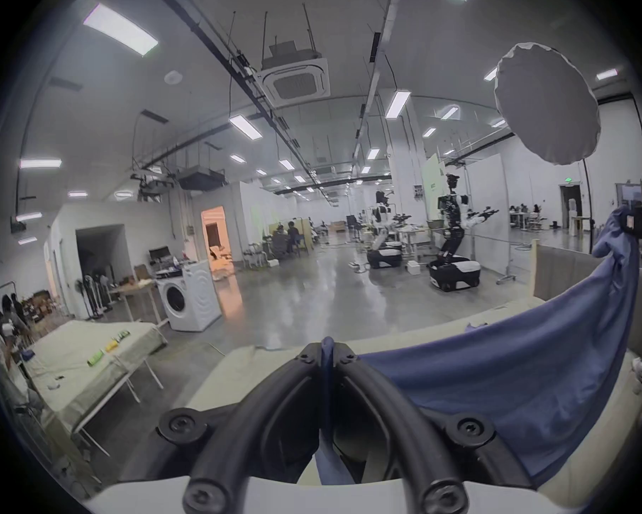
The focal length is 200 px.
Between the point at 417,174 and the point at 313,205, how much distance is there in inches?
166.09

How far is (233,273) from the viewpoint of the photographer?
6.012m

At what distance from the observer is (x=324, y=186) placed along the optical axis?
790.8 centimetres

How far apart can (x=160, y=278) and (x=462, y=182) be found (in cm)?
507.2

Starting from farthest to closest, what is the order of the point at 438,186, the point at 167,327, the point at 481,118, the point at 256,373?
the point at 481,118 → the point at 438,186 → the point at 167,327 → the point at 256,373

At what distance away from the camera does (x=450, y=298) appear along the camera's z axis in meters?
2.133

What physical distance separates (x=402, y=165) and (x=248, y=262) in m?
6.042

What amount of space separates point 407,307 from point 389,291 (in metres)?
0.610

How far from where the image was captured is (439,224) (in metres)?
3.182

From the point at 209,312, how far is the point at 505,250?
430.4 centimetres

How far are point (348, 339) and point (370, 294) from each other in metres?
1.116

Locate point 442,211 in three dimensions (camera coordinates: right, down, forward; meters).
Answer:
(1.760, -0.677, 2.548)

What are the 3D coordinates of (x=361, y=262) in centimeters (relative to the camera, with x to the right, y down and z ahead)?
(94.1, 11.9, 461.2)

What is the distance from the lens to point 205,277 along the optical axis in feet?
8.301

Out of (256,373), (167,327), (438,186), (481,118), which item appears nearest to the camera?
(256,373)

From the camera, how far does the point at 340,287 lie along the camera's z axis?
3.359 m

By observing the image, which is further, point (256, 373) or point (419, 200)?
point (419, 200)

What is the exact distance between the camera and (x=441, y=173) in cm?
321.5

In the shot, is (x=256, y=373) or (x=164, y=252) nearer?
(x=256, y=373)

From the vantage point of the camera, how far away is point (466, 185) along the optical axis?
9.285ft

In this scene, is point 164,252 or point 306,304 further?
point 164,252

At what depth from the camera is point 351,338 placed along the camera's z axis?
182.4 centimetres

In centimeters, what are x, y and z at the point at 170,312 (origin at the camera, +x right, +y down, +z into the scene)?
(-206.7, 75.3, 219.2)
